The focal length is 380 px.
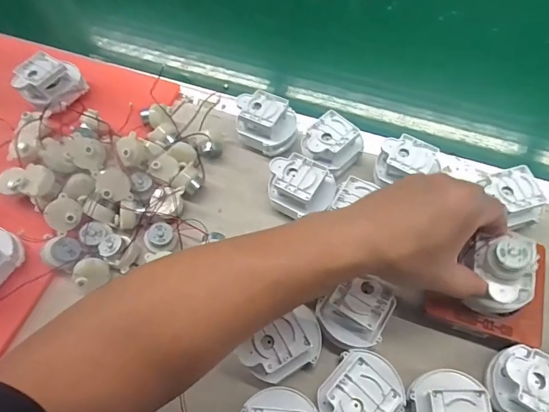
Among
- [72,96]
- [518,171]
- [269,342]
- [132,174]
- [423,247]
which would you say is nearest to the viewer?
[423,247]

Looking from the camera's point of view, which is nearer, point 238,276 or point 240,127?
point 238,276

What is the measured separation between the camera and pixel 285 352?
0.312 meters

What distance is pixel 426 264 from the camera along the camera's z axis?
0.257 m

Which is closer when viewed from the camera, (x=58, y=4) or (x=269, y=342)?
(x=269, y=342)

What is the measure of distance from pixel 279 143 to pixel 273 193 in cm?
6.6

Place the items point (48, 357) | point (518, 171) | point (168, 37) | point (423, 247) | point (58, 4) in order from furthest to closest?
point (58, 4) → point (168, 37) → point (518, 171) → point (423, 247) → point (48, 357)

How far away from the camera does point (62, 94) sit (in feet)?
1.595

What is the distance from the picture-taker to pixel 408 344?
0.380m

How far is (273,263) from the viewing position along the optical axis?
0.234 m

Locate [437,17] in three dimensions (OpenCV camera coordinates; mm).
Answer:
(247, -284, 560)

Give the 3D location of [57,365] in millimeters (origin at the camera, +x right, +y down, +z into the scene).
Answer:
(-119, 88, 219)

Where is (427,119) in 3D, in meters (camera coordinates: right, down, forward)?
(0.199, -0.112, 0.481)

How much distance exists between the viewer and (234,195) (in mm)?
445

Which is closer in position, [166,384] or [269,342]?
[166,384]

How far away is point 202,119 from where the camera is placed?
0.475 metres

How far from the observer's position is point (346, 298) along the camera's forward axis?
326 mm

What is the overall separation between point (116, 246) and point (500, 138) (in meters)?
0.462

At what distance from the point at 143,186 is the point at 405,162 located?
0.280m

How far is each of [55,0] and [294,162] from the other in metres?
1.088

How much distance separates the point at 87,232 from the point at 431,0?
57.4 centimetres

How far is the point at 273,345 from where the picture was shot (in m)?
0.313

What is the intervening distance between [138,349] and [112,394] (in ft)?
0.089
